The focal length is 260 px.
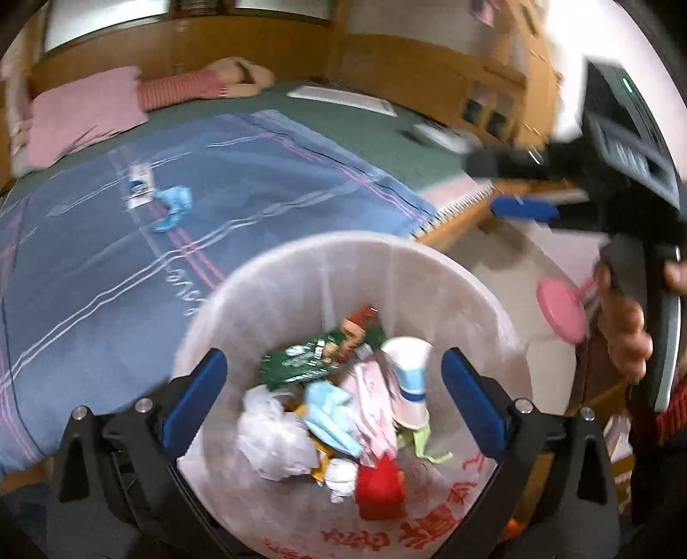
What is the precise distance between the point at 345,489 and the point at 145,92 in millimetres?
1306

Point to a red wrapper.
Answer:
(380, 488)

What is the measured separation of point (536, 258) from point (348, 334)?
1374mm

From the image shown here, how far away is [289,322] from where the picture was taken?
269 mm

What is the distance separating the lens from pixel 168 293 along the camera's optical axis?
0.804ft

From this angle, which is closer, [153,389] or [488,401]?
[488,401]

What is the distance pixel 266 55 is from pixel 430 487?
191.0 cm

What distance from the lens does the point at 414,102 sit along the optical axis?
46.67 inches

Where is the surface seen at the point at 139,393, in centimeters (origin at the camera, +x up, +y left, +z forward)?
(-10.7, 17.7, 17.6)

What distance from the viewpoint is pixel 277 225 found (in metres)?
0.348

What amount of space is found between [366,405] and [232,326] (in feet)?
0.497

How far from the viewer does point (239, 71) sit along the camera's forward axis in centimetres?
88.7

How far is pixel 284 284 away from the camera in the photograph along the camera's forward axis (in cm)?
23.6

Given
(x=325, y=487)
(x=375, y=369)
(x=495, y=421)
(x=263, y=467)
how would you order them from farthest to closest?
(x=375, y=369) > (x=325, y=487) > (x=263, y=467) > (x=495, y=421)

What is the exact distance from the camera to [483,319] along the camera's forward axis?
8.12 inches

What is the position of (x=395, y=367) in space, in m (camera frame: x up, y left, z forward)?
(-0.091, -0.063, 0.250)

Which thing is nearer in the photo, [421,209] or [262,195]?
[262,195]

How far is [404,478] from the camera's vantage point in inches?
7.83
